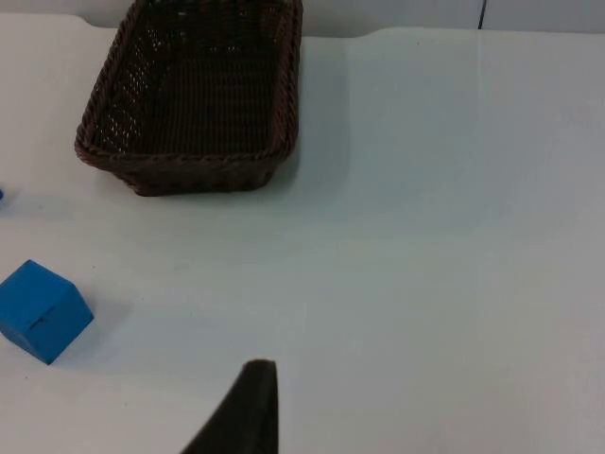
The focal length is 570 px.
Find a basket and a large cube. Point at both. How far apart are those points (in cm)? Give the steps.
Basket: pixel (194, 90), depth ≈ 66.5 cm
Large cube: pixel (43, 311), depth ≈ 41.9 cm
Difference in the image plane ≈ 23.4 cm
Depth difference = 66.5 − 41.9 = 24.6 cm
Straight-line distance = √(difference in the image plane² + depth difference²) = √(23.4² + 24.6²) = 34.0 cm
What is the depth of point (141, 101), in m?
0.62
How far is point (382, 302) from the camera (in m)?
0.47
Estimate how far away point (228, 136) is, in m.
0.61
